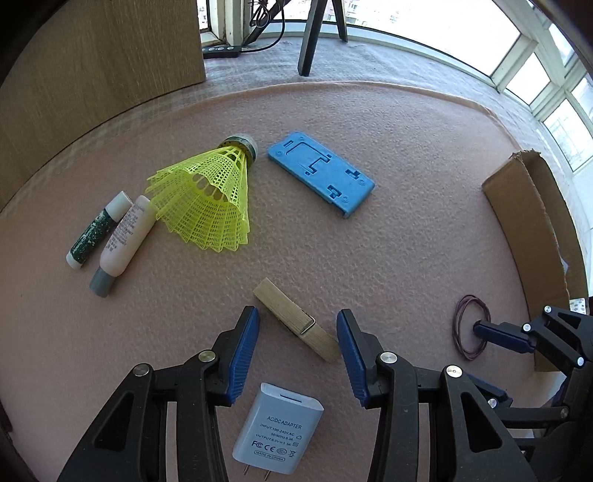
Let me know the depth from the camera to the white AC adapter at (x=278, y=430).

~8.8 centimeters

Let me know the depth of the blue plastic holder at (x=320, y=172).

~15.3 centimeters

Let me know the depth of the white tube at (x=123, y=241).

~11.0 centimeters

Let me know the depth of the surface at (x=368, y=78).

~22.3 centimeters

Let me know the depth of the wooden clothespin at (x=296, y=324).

~11.5 centimeters

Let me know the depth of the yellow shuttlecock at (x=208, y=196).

~13.9 centimeters

